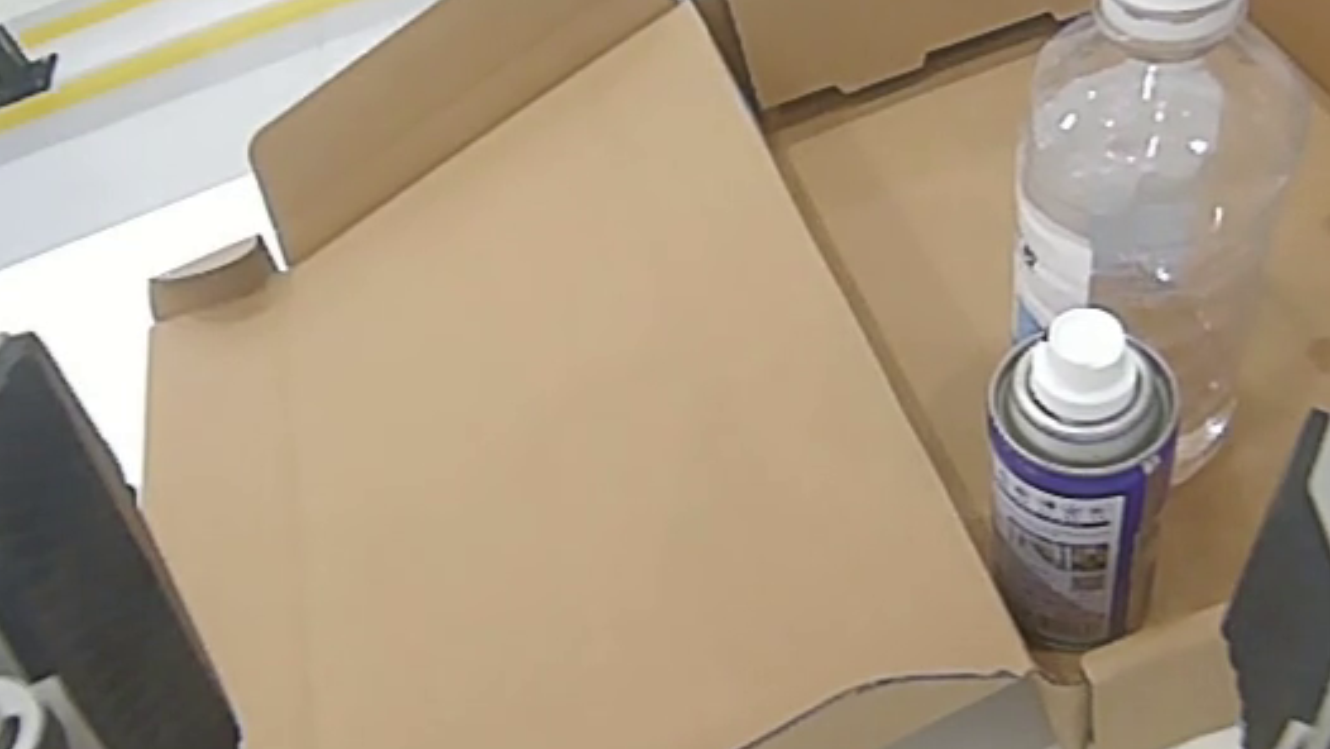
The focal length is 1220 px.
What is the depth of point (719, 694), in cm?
31.1
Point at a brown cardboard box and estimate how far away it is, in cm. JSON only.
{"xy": [567, 509], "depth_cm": 37.0}
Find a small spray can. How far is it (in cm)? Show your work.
Pixel: (1083, 408)
Edges: (992, 478), (1169, 478)
Apparent size = 1169 - 992 = 177 px
Real size: about 4.1 cm
Depth = focal length * real size / apparent size = 1220 * 4.1 / 177 = 28.3 cm
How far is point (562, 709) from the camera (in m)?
0.333
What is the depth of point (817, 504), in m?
0.326
